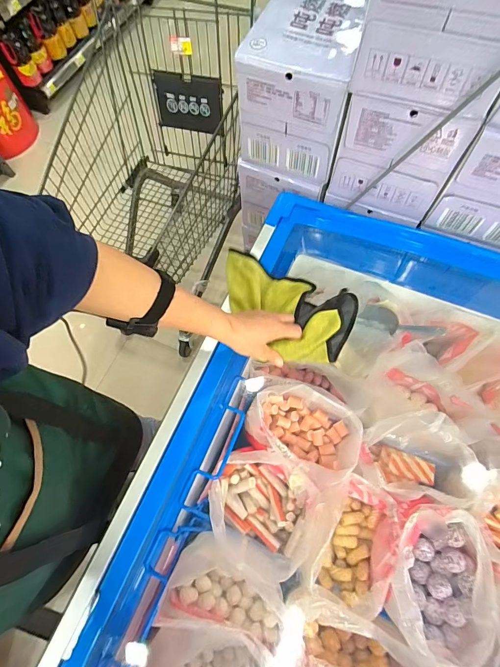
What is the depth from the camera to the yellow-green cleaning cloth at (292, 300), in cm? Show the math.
Edge pixels: (226, 272), (355, 321)
Real span across the line of sight ≈ 24.4 cm
Span in the image = √((355 - 226)² + (321 - 272)²) = 138 px
Focal length ≈ 350 px
Depth = focal length · real span / span in the image = 350 · 24.4 / 138 = 61.9 cm
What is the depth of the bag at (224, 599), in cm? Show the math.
Edge pixels: (159, 604), (284, 604)
Real span across the line of sight ≈ 20.5 cm
Span in the image = 284 - 159 = 125 px
Depth = focal length · real span / span in the image = 350 · 20.5 / 125 = 57.4 cm
